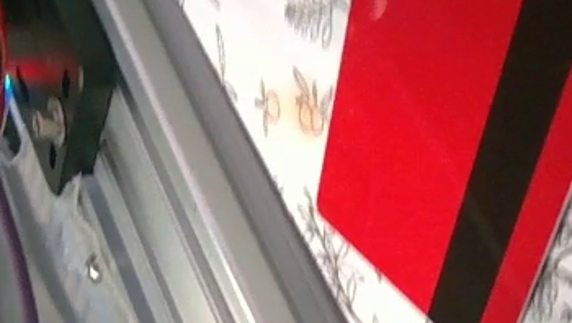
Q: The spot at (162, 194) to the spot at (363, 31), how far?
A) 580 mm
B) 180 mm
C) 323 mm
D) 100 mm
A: D)
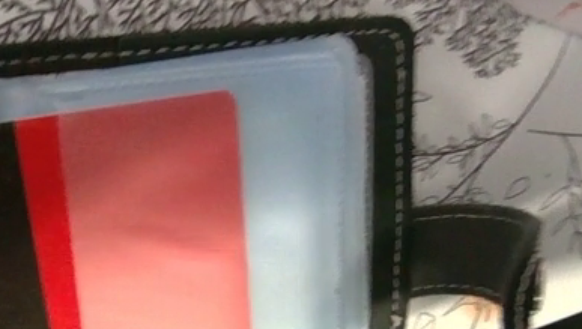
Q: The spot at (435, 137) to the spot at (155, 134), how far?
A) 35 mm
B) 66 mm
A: B)
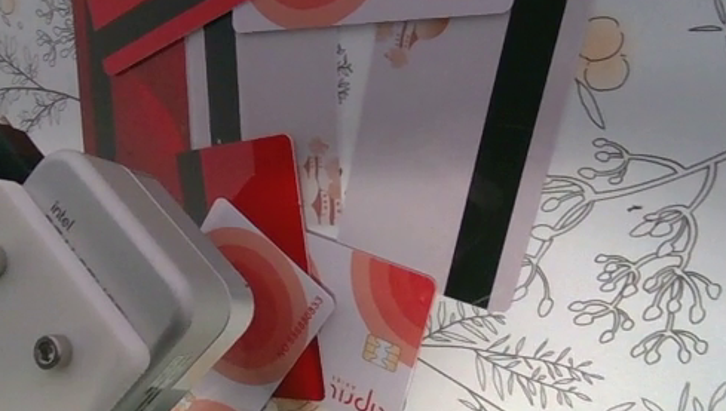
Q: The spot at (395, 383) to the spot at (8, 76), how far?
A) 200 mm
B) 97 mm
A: A)
